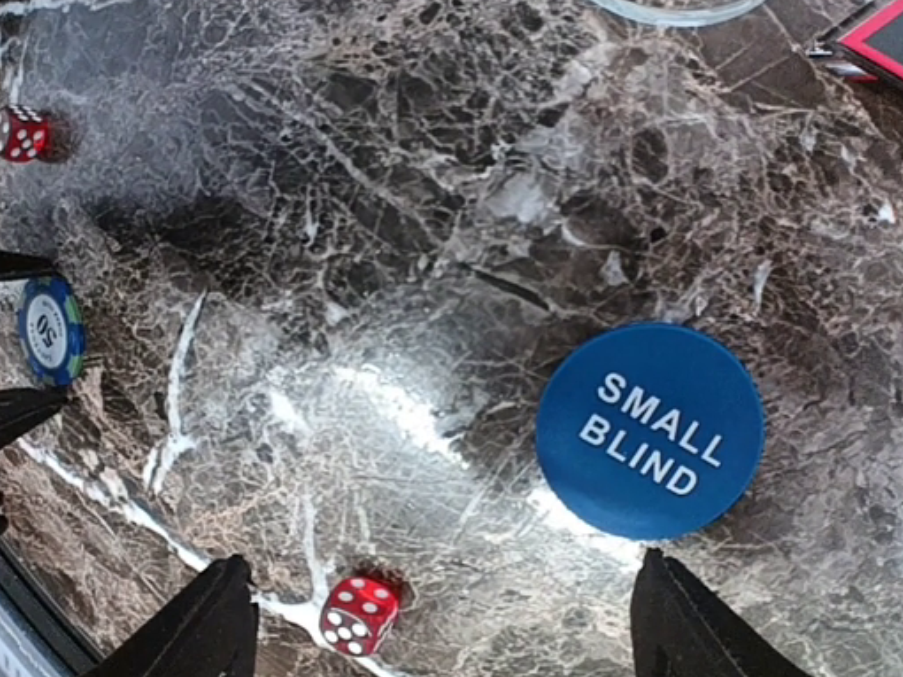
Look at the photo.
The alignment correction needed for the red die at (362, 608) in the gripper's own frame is 2.0 centimeters to the left and 4.3 centimeters down.
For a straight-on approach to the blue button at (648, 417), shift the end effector 4.2 centimeters to the right and 1.2 centimeters up.
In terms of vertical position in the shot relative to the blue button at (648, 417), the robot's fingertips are further down.
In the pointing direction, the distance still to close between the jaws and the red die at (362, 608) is 2.6 centimeters.
